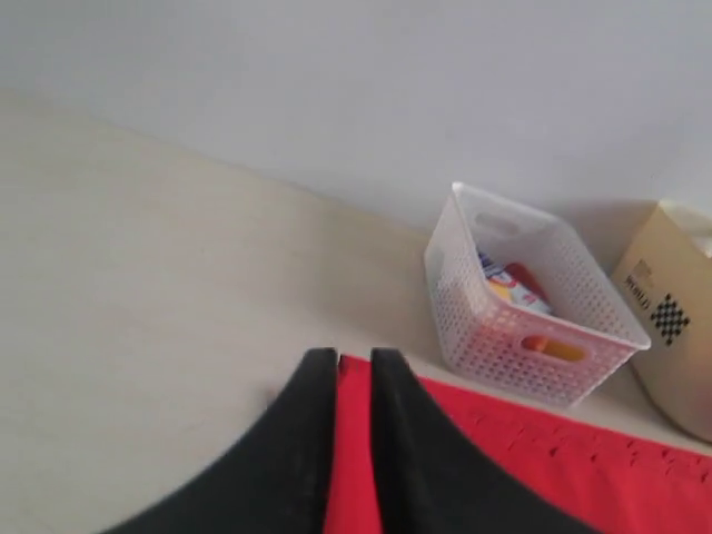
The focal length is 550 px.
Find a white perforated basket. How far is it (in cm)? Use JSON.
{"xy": [483, 328], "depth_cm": 41.7}
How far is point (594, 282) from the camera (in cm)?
51.2
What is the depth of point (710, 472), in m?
0.443
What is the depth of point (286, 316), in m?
0.431
